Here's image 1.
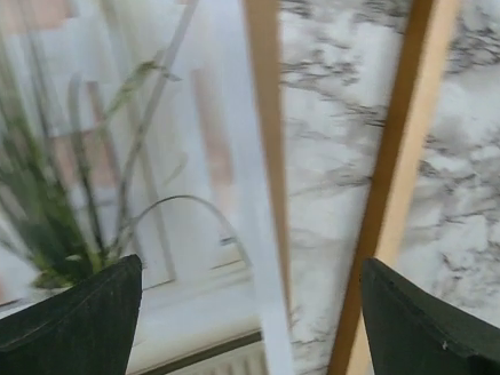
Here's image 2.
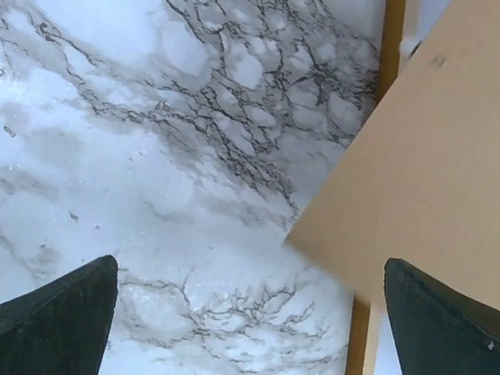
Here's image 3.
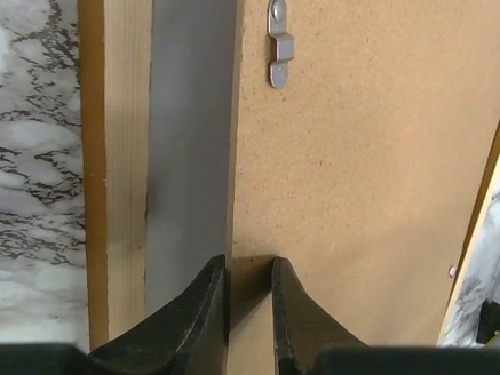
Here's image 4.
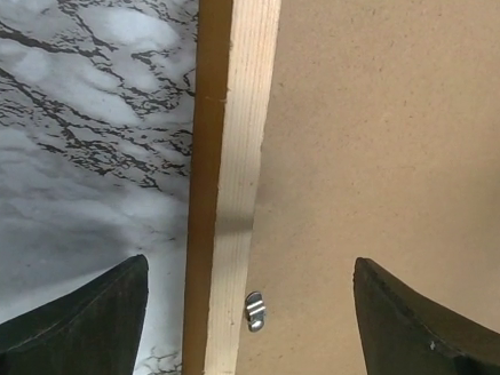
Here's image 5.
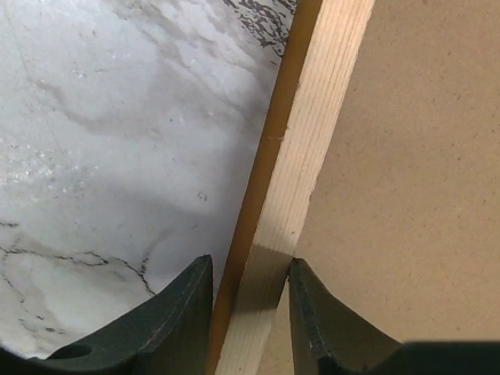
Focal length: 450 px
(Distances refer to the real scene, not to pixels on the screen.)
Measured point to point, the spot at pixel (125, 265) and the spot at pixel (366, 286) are 87 millimeters apart.
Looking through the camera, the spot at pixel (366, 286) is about 164 millimeters away.
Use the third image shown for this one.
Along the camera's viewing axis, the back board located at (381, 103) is 180 millimeters out.
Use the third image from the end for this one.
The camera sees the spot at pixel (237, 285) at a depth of 136 millimeters.
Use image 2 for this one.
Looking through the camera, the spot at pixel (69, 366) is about 113 millimeters away.
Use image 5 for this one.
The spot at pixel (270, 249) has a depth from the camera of 136 millimeters.
